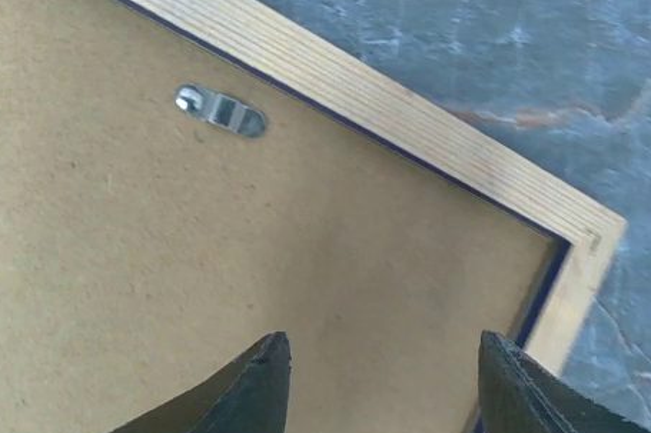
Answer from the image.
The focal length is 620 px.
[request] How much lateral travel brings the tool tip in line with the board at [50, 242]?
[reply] Left: 84mm
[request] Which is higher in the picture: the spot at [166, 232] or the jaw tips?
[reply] The spot at [166, 232]
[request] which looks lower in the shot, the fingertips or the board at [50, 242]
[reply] The fingertips
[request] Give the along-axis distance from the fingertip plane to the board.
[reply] About 23mm
